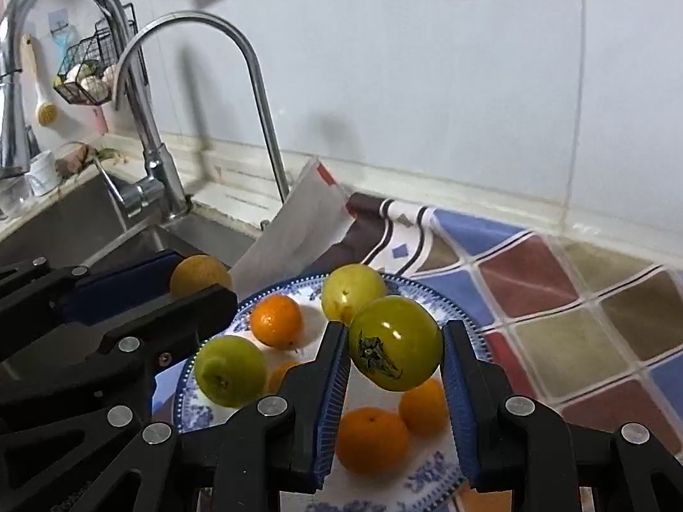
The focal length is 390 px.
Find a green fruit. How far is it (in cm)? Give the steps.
Location: (394, 338)
Edges: (361, 309), (428, 376)
Size in the image = sqrt((428 - 361)^2 + (376 - 309)^2) = 95 px
Physical size ≈ 2.7 cm
Depth = focal length * physical size / size in the image = 390 * 2.7 / 95 = 11.1 cm
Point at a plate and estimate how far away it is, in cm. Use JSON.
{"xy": [351, 511], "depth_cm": 16.7}
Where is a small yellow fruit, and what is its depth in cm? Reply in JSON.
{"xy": [196, 272], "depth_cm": 14.3}
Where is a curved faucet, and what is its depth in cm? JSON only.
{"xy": [189, 16], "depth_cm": 22.7}
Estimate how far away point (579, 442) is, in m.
0.07
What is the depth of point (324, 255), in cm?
36.0
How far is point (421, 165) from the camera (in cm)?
35.6
